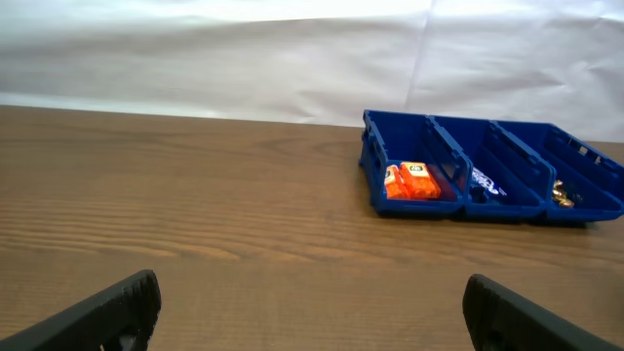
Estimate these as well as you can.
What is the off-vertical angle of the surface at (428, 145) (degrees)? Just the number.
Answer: 0
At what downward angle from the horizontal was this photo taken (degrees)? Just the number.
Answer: 32
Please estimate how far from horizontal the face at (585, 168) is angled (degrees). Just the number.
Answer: 86
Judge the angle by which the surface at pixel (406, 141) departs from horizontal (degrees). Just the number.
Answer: 88
